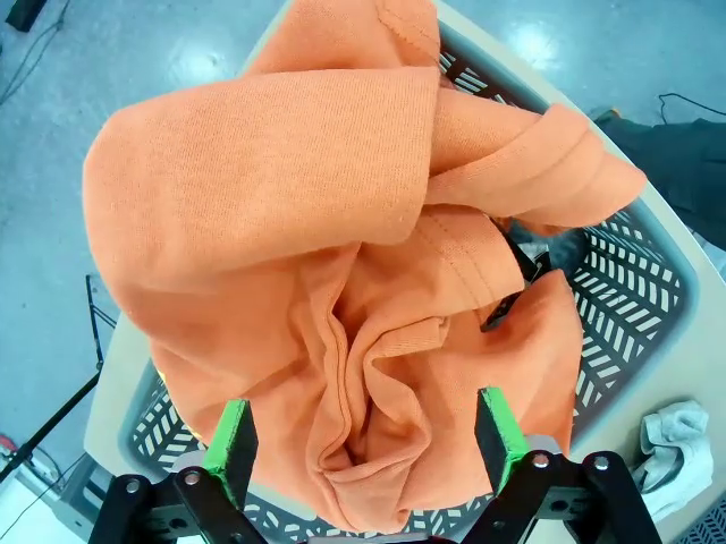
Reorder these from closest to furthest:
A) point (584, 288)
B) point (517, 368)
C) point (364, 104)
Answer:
point (364, 104) → point (517, 368) → point (584, 288)

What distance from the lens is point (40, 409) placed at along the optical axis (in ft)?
5.060

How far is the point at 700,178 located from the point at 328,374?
0.660 meters

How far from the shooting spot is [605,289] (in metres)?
0.240

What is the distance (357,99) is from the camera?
106 mm

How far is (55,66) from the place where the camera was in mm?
1047

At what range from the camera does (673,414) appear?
0.317m

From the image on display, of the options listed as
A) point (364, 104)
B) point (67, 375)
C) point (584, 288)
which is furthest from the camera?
point (67, 375)

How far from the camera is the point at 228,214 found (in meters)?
0.110

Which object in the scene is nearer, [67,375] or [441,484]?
[441,484]

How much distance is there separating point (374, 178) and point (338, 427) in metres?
0.106

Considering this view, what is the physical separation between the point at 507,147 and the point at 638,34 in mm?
1384

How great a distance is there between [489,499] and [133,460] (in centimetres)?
23.2

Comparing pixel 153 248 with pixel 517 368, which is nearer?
pixel 153 248

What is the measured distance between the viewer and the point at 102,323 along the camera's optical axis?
131.5 centimetres

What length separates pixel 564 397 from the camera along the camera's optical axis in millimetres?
200

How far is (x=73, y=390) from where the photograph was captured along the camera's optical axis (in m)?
1.472

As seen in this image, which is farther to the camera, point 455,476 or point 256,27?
point 256,27

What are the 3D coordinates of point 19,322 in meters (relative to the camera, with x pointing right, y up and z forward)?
(-1.541, -0.224, 1.381)

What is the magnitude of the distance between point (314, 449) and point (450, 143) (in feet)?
0.435

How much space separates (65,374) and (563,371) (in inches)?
76.27

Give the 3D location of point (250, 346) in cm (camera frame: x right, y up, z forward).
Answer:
(-4.5, -3.0, 15.9)

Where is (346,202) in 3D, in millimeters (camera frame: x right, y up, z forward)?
(-4, 19, 108)
